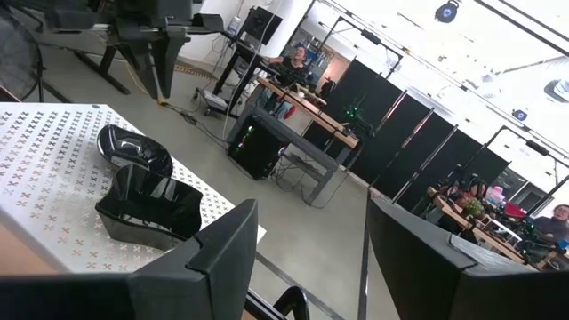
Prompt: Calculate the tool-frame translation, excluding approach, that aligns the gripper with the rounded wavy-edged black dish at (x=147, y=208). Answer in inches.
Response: Left 6.3 inches, down 3.8 inches.

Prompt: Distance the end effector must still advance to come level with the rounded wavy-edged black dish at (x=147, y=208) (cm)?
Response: About 16.6 centimeters.

